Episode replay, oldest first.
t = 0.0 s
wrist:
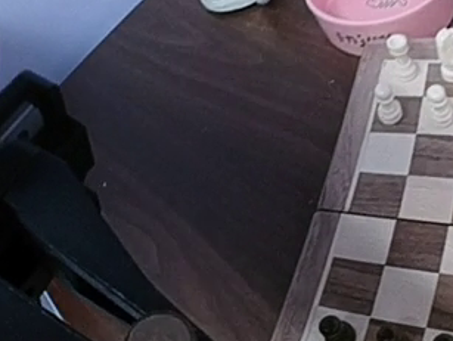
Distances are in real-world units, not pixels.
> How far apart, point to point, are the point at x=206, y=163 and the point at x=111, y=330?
14.9 centimetres
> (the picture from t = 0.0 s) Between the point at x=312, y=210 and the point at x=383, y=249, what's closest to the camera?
the point at x=383, y=249
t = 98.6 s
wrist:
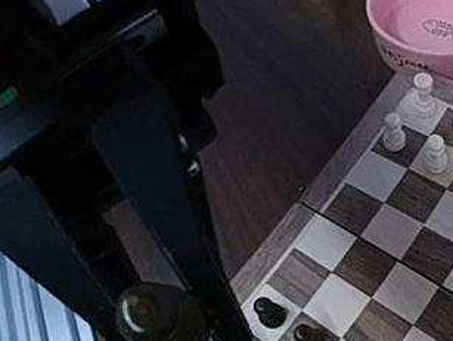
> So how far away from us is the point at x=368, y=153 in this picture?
33.7 centimetres
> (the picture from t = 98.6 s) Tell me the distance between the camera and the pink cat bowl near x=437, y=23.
39.8 centimetres
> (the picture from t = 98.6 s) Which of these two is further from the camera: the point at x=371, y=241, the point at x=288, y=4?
the point at x=288, y=4
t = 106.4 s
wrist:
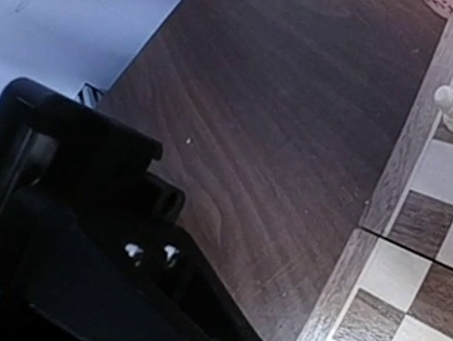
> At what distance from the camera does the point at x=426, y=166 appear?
24.5 centimetres
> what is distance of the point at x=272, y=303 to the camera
31.2 centimetres
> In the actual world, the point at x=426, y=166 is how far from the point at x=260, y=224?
13.5 centimetres
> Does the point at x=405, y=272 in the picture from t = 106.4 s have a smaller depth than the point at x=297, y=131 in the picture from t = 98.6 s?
yes
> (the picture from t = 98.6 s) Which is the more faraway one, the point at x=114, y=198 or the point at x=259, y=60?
the point at x=259, y=60
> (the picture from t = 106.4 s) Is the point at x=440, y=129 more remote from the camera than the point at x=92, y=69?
no
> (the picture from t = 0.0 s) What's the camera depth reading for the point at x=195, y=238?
36.2 centimetres
